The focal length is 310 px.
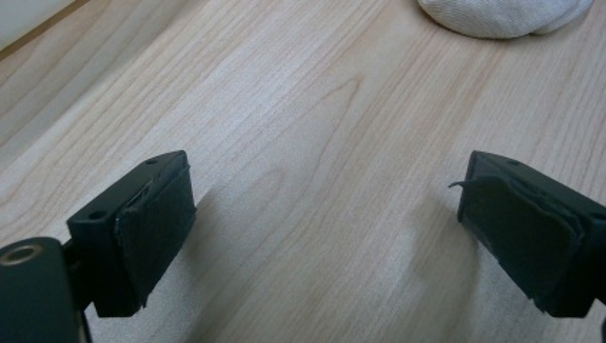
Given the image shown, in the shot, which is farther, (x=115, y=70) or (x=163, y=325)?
(x=115, y=70)

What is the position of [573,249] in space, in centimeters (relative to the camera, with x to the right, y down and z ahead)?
(5.0, 1.4, 5.7)

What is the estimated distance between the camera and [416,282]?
9.1 cm

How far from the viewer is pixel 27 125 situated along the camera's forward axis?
11.2 centimetres

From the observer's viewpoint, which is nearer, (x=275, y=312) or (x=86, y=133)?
(x=275, y=312)

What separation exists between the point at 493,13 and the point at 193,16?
0.12m

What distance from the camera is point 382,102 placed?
0.387 ft

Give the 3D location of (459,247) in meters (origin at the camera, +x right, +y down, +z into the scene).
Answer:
(0.048, 0.024, 0.096)

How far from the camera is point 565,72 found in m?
0.12

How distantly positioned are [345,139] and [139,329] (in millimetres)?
86

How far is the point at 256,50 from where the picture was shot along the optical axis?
128 millimetres

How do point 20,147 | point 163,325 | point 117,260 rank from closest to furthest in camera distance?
point 117,260 < point 163,325 < point 20,147

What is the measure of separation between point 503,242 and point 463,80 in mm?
73

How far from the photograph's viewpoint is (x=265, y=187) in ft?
0.34

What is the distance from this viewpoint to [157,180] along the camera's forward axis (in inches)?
2.95

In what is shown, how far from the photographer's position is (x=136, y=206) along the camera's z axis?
6.5 cm

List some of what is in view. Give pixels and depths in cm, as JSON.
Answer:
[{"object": "sock", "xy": [505, 16], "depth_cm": 12.2}]
